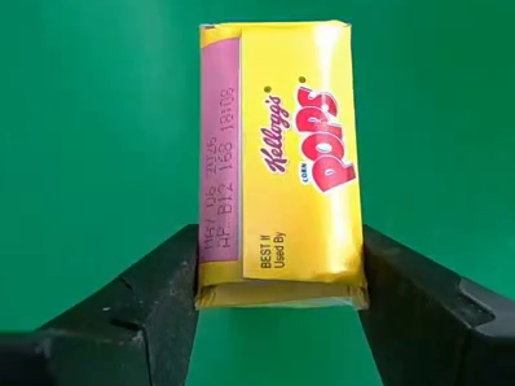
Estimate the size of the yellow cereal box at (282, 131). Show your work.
Real span ≈ 6.9 cm
Opposite edges: (282, 23), (282, 305)
Span in pixels = 305 - 23 = 282 px
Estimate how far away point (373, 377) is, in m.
0.218
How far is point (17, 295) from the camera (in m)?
0.224
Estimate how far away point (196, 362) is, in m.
0.217
